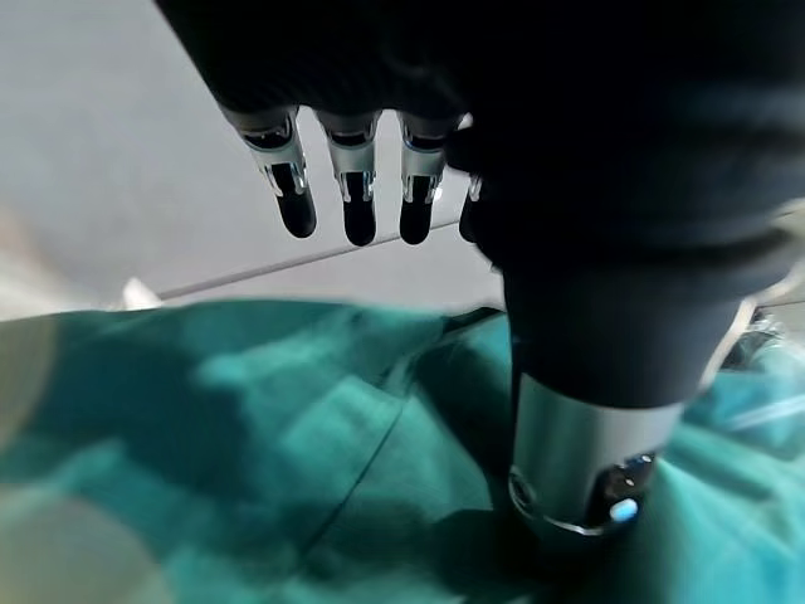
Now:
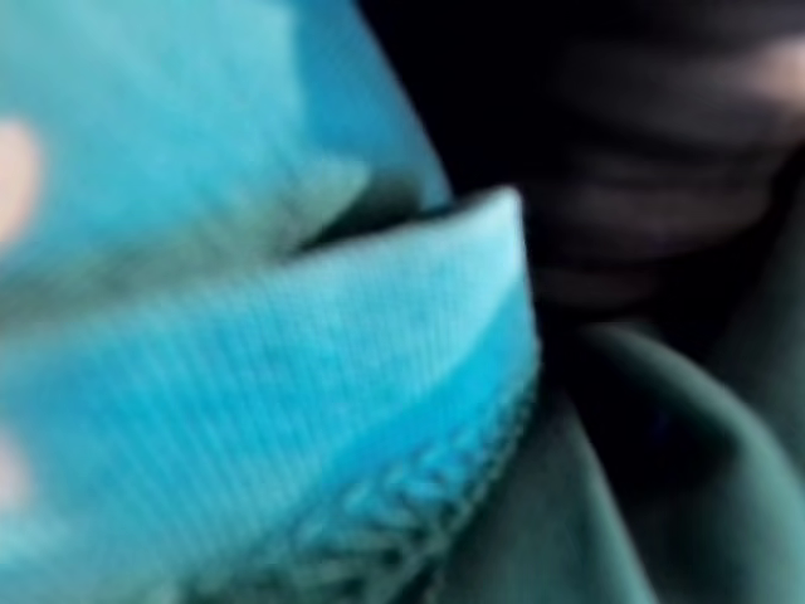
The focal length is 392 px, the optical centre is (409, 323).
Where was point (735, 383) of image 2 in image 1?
out of view
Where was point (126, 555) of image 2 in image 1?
out of view
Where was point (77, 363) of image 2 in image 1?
out of view
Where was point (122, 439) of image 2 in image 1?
out of view
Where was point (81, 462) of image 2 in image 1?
out of view
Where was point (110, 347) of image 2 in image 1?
out of view
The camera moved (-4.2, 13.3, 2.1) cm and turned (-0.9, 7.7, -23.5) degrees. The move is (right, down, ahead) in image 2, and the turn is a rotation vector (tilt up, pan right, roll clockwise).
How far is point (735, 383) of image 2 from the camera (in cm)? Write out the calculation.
Same point in image 1: out of view, so can't triangulate
Depth ≈ 7.7 cm
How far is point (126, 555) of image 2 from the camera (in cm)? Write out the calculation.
Same point in image 1: out of view, so can't triangulate
Depth ≈ 3.2 cm
